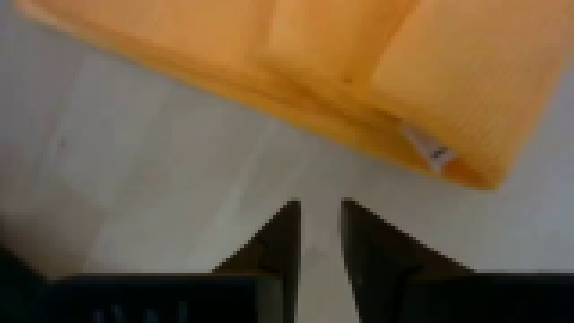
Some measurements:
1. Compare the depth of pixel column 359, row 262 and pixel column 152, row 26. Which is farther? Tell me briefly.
Pixel column 152, row 26 lies farther out.
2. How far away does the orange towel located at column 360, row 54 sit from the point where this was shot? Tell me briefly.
11.5 cm, roughly.
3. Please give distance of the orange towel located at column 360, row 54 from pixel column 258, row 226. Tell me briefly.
My estimate is 8.7 cm.
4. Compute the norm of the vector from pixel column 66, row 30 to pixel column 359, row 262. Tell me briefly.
Somewhere around 16.4 cm.
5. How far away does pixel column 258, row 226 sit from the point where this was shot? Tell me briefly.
That's 13.6 cm.
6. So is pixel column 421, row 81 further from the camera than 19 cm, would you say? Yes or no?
No
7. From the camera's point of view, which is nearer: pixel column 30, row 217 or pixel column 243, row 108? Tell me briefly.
Pixel column 243, row 108 is the nearer one.
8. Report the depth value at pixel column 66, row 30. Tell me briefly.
The depth is 13.6 cm.
